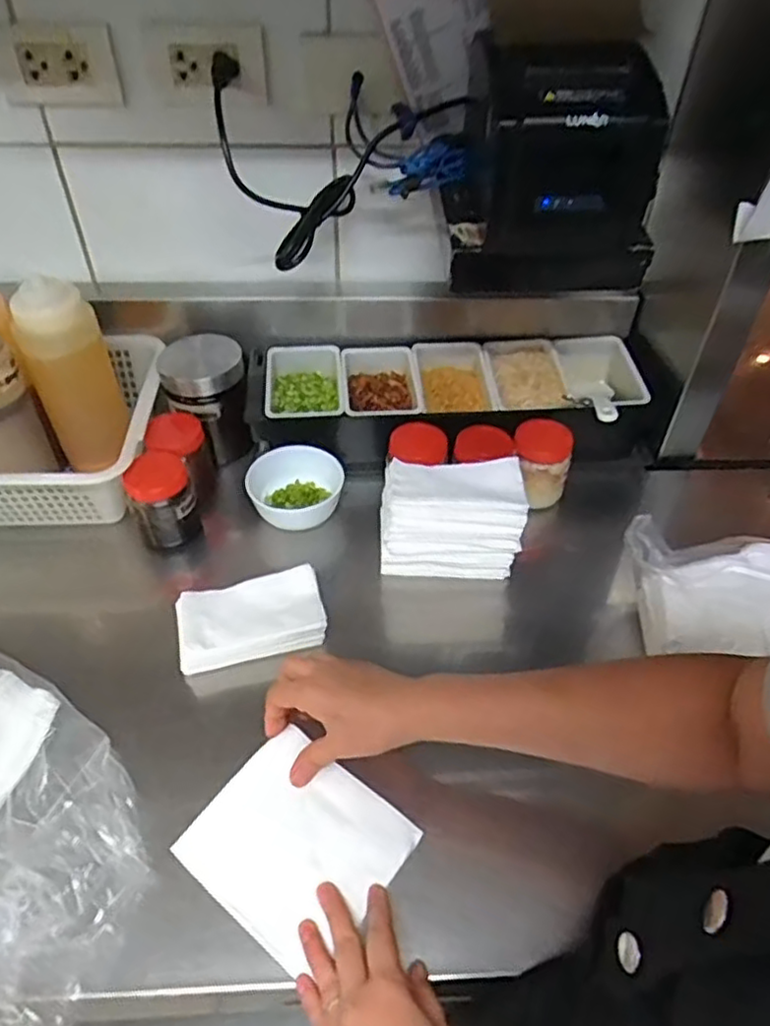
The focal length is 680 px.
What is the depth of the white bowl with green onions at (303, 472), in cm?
75.9
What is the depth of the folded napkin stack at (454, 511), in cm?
68.6
